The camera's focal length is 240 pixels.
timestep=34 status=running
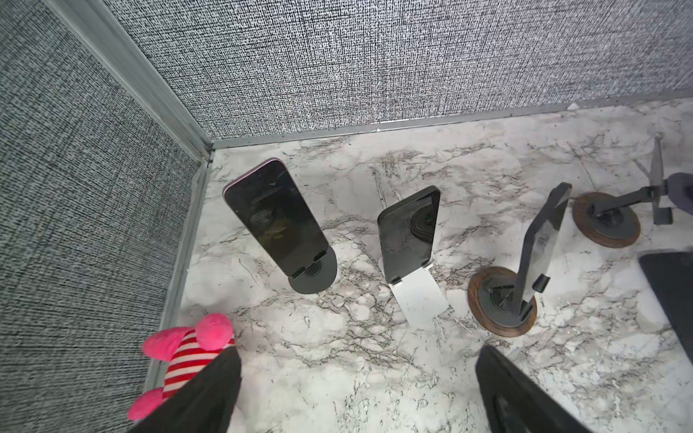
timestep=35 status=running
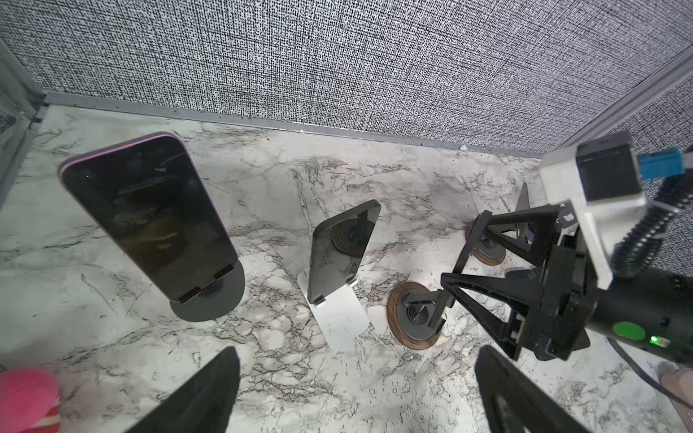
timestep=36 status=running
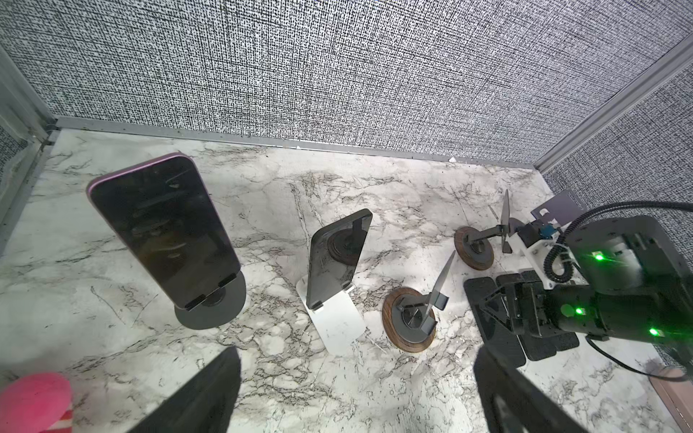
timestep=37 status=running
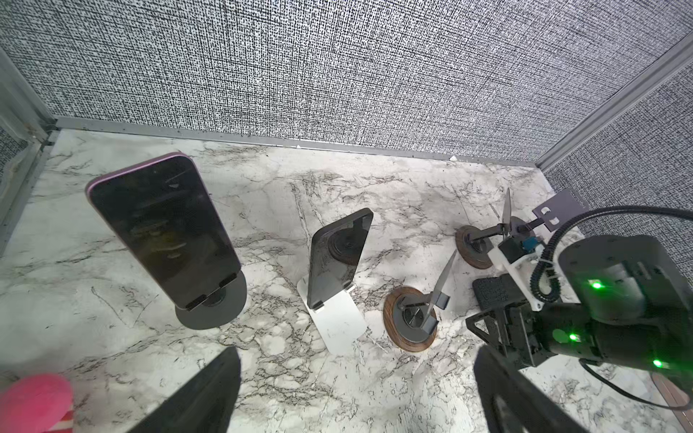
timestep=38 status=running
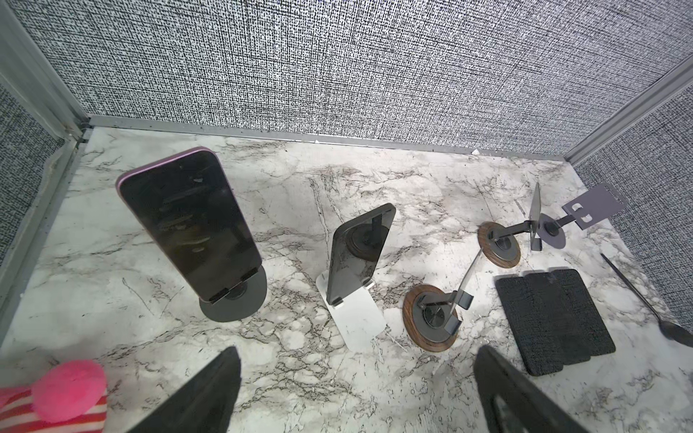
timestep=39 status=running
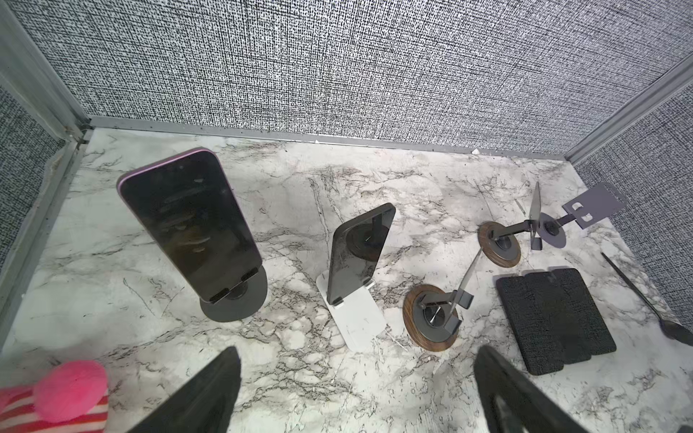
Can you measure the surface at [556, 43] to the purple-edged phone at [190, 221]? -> About 0.672 metres
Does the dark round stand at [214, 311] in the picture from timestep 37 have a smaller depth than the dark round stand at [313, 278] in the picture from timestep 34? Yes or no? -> Yes
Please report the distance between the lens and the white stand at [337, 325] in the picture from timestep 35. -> About 0.329 metres
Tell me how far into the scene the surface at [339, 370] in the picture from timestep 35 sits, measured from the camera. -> About 0.314 metres
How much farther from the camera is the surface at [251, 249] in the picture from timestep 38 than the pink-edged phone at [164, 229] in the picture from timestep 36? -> 0.061 metres
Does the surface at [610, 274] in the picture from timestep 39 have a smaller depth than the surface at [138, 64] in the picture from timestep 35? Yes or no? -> No
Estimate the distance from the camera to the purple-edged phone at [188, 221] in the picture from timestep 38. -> About 0.212 metres
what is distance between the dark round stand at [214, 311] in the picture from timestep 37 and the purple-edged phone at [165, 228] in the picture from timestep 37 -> About 0.146 metres
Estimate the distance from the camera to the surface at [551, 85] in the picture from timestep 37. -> About 0.575 metres
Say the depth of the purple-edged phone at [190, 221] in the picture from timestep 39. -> About 0.214 metres
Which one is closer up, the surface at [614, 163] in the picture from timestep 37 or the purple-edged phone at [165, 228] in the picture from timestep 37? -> The purple-edged phone at [165, 228] in the picture from timestep 37
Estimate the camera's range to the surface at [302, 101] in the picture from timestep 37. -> About 0.473 metres
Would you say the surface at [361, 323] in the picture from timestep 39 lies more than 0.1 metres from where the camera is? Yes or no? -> Yes
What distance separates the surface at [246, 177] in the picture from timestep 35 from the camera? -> About 0.391 metres
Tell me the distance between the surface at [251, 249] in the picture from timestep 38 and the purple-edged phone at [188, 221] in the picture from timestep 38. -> About 0.073 metres
